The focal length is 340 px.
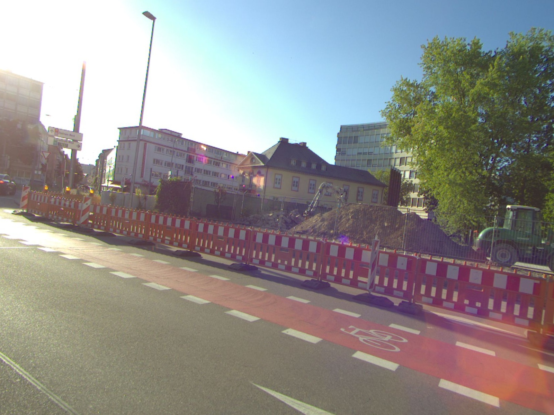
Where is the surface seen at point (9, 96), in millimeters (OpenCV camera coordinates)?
(-49405, -19444, 64148)

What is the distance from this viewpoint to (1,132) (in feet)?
209

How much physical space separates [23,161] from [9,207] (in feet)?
167

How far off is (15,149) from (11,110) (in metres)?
11.0

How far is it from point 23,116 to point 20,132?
3.00 meters

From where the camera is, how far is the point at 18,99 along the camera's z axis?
213 feet

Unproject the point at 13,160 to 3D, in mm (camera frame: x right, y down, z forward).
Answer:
(-45186, -7521, 59373)

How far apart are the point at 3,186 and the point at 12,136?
136 feet

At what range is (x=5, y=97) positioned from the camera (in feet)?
209

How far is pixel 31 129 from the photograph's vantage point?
206 feet

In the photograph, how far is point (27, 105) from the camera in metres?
66.1

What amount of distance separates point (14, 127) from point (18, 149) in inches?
175

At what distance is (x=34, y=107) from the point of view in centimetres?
6679

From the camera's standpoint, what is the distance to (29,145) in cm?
6041

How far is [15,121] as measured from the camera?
6134 cm

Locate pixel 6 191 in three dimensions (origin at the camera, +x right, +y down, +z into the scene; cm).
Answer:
(-2185, -121, 2787)

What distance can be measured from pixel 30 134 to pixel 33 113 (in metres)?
7.99

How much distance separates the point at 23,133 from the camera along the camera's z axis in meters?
60.7
